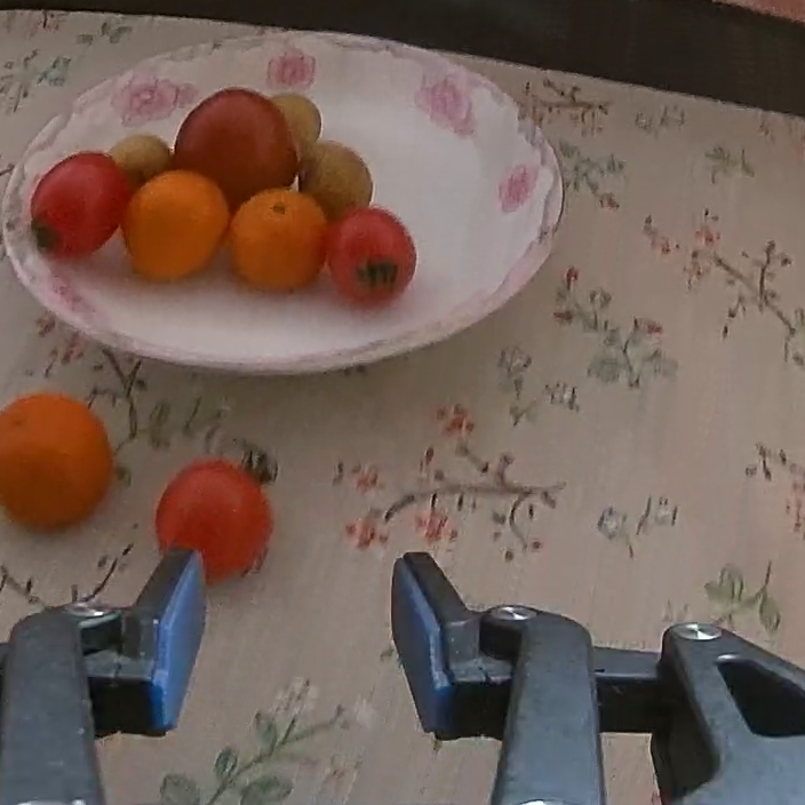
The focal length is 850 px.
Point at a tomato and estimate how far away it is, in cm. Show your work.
Location: (214, 510)
Edge pixels: (167, 486), (265, 549)
Span in pixels = sqrt((265 - 167)^2 + (549 - 486)^2) = 117 px
Physical span: about 2.8 cm
Depth = focal length * physical span / span in pixels = 850 * 2.8 / 117 = 20.3 cm
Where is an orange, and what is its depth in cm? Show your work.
Location: (42, 454)
Edge pixels: (2, 409), (91, 512)
Span in pixels = sqrt((91 - 2)^2 + (512 - 409)^2) = 136 px
Physical span: about 3.6 cm
Depth = focal length * physical span / span in pixels = 850 * 3.6 / 136 = 22.5 cm
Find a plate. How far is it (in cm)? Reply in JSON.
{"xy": [455, 159], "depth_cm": 30.1}
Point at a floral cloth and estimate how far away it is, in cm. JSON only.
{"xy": [702, 417], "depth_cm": 23.3}
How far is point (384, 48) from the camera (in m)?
0.321
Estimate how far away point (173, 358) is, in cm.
21.6
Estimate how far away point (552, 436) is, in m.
0.235
